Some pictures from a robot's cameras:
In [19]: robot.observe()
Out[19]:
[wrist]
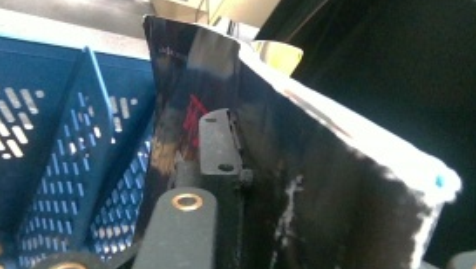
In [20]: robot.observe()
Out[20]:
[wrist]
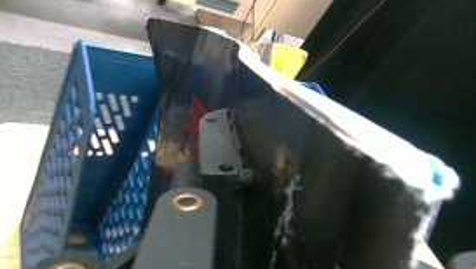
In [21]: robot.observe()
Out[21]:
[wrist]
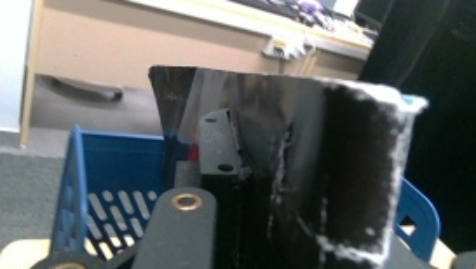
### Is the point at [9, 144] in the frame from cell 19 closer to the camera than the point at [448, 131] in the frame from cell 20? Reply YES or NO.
YES.

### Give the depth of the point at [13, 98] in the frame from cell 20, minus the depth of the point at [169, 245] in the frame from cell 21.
1195 millimeters.

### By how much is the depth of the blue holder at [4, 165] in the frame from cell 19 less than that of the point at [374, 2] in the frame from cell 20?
1291 millimeters.

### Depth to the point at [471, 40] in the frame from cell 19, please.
1382 millimeters.

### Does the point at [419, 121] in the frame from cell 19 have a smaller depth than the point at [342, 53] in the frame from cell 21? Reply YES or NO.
YES.

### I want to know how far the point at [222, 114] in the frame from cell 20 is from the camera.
118 millimeters.

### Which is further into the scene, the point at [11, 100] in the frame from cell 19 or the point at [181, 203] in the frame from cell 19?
The point at [11, 100] in the frame from cell 19.

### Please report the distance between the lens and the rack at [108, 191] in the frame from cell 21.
251 millimeters.

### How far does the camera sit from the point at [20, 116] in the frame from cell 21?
1401 millimeters.

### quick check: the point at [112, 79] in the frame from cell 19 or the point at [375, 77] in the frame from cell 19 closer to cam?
The point at [112, 79] in the frame from cell 19.

